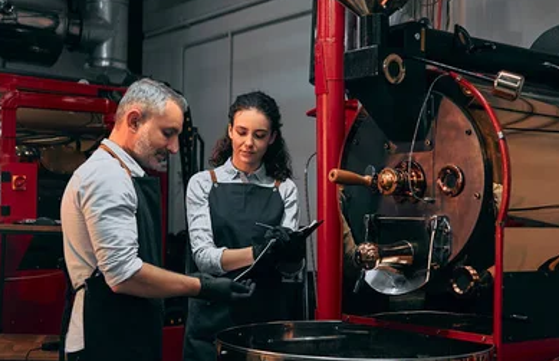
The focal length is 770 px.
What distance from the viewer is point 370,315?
2.16 meters

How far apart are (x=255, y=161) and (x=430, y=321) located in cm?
89

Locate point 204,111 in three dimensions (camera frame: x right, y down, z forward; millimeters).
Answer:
(-645, -594, 6607)

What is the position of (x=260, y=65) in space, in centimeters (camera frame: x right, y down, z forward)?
(-14, -88, 589)

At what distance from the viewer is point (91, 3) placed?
562cm

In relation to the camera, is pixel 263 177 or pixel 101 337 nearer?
pixel 101 337

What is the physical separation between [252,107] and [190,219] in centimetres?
44

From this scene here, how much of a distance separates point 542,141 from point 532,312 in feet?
1.39

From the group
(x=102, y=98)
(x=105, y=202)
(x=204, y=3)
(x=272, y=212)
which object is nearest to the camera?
(x=105, y=202)

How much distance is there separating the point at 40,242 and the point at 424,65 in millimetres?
3036

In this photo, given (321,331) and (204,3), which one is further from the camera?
(204,3)

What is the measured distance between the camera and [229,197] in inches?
102

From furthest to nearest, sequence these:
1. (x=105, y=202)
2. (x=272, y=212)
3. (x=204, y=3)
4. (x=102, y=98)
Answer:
(x=204, y=3) → (x=102, y=98) → (x=272, y=212) → (x=105, y=202)

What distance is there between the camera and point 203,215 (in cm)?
258

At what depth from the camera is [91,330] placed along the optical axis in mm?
1919

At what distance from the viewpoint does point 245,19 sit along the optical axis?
607 centimetres

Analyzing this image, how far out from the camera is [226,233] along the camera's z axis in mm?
2568

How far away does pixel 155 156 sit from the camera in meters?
2.09

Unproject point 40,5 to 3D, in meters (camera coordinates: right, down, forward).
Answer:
(-1.85, -1.36, 5.91)

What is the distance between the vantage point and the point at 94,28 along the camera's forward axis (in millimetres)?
5584

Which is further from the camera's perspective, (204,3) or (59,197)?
(204,3)

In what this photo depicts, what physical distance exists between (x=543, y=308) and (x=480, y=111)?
0.51 metres

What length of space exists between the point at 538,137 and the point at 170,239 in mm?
3676
